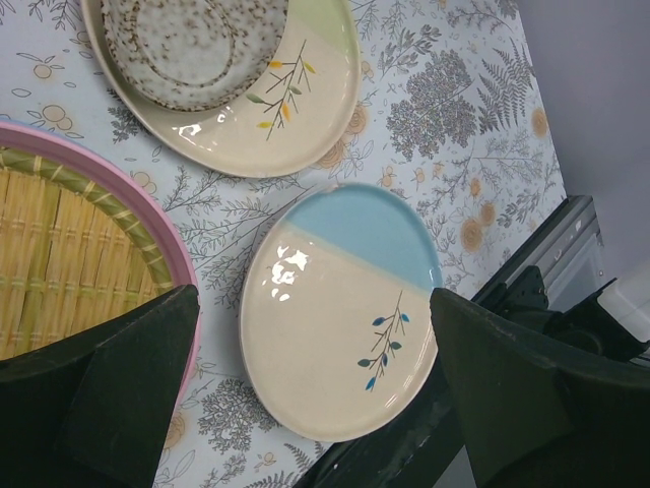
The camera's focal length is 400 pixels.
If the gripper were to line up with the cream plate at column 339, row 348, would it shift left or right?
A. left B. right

B

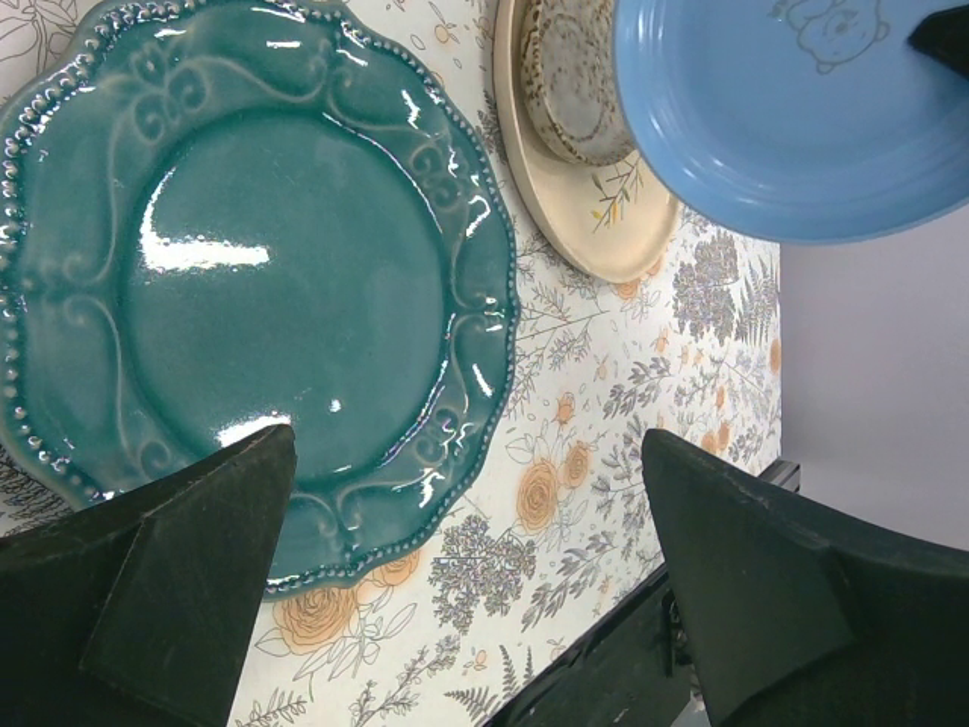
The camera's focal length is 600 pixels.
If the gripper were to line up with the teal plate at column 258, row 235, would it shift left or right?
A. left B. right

A

